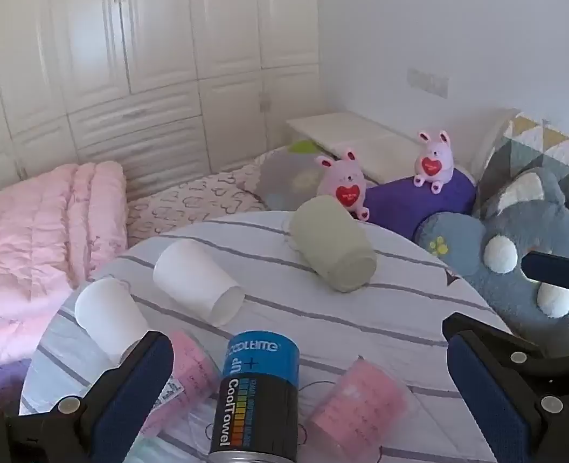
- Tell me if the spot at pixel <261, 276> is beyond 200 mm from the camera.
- Yes.
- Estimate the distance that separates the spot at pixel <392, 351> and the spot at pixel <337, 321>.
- About 67 mm.
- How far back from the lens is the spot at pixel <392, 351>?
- About 301 mm.
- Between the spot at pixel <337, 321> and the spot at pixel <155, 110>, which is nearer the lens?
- The spot at pixel <337, 321>.
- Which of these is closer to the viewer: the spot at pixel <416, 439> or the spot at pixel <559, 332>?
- The spot at pixel <416, 439>.
